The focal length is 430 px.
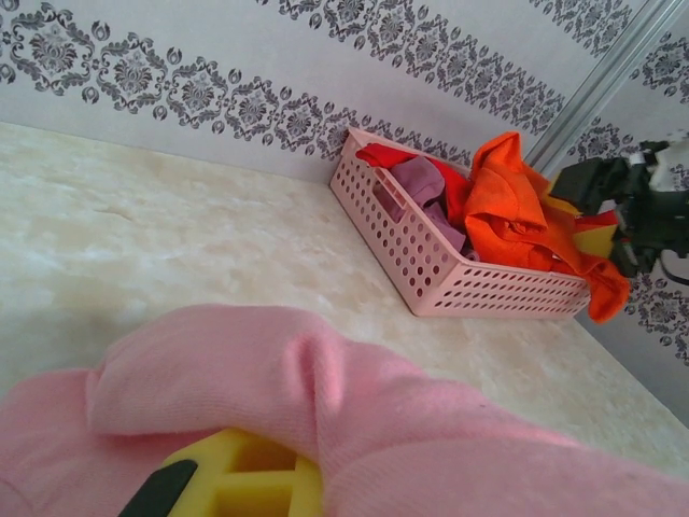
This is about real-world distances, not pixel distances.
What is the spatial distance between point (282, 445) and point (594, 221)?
510 millimetres

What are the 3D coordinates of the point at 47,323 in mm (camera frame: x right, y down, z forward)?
(-163, 35, 236)

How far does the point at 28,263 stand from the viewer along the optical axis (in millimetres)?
260

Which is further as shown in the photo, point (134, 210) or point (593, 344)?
point (593, 344)

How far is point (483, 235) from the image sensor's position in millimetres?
435

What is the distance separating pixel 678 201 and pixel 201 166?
46.5 cm

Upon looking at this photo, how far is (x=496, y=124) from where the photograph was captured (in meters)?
0.645

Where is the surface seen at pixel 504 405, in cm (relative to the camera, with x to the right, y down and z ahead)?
(14.9, 12.8, 37.6)

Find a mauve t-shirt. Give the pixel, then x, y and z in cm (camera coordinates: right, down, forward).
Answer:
(419, 177), at (8.4, -8.7, 43.4)

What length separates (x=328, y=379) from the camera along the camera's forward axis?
8.8cm

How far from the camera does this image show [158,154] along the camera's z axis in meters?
0.429

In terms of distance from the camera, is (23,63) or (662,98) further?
(662,98)

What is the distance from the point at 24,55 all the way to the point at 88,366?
0.881 ft

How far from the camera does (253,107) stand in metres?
0.450

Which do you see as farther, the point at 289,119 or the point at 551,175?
the point at 551,175

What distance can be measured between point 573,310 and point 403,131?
13.13 inches

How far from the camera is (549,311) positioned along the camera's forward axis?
540 millimetres

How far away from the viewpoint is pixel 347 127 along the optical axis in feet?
1.721
